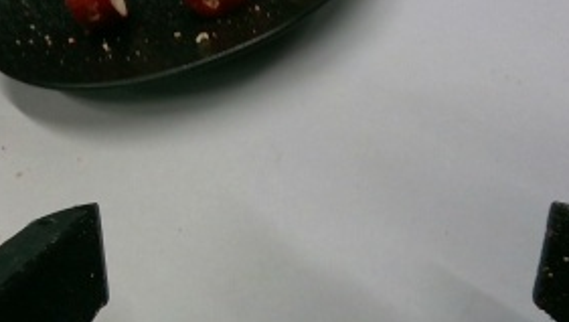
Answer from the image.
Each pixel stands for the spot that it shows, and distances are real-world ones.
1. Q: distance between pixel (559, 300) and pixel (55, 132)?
19.0cm
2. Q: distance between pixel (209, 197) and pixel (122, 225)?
3.2cm
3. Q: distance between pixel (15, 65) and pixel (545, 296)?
20.8cm
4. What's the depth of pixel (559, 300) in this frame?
8.2cm
